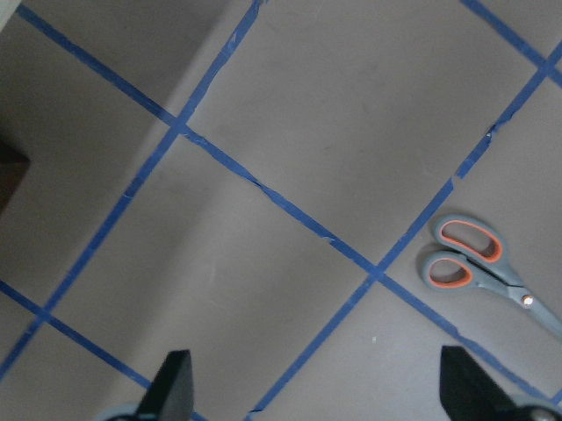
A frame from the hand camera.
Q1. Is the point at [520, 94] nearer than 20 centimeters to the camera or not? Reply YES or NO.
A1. NO

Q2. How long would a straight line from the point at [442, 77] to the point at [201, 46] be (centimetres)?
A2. About 21.8 centimeters, straight-line.

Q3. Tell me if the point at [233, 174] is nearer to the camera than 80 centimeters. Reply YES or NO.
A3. YES

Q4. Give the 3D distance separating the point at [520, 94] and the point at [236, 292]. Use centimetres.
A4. They're about 32.5 centimeters apart.

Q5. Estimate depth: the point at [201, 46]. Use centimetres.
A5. The depth is 36.4 centimeters.

